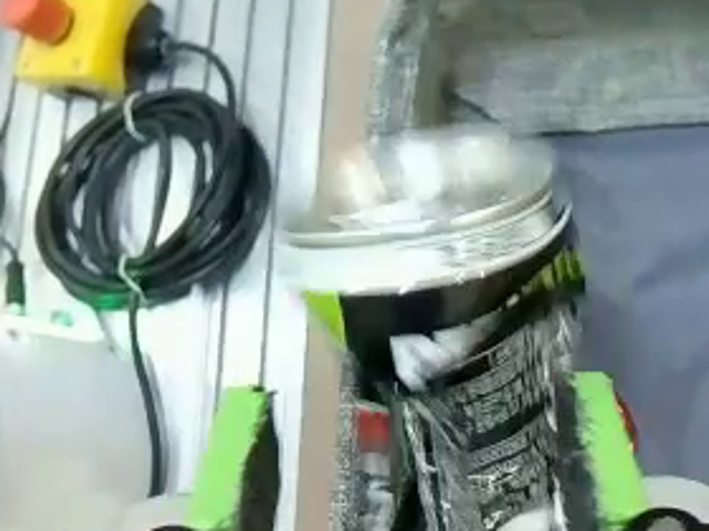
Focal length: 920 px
Operator: Quick one: pixel (629, 355) or pixel (315, 115), which is farther out from the camera? Answer in a sentence.
Robot: Pixel (315, 115) lies farther out.
Operator: For this image, determine the depth of pixel (576, 3). Tell me briefly.
Robot: Approximately 13.1 in.
Operator: How far is pixel (305, 466) from me, looking through this camera? Tell me briefly.
Robot: 15.2 in.
